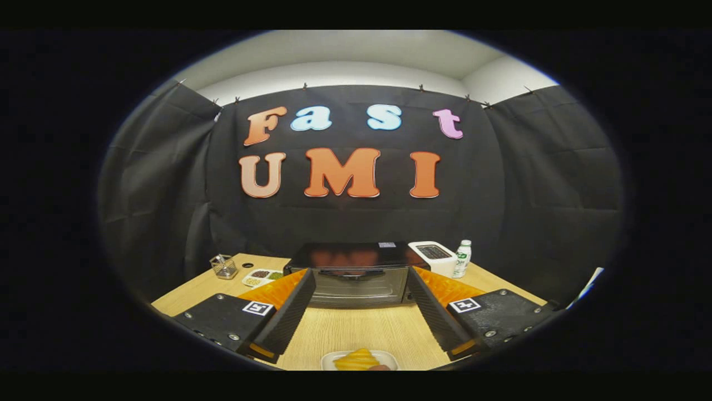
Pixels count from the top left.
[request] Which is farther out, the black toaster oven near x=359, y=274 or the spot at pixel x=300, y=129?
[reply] I'd go with the spot at pixel x=300, y=129.
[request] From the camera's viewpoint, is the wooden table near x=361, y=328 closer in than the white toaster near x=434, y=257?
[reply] yes
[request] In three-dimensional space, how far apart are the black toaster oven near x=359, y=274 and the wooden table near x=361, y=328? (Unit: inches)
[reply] Best guess: 6.8 inches.
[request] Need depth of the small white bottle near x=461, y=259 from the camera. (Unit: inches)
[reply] I'd say 20.8 inches.
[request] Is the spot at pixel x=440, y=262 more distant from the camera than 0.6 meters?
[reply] no
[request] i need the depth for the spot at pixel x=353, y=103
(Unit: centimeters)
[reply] Close to 83.8 centimeters.
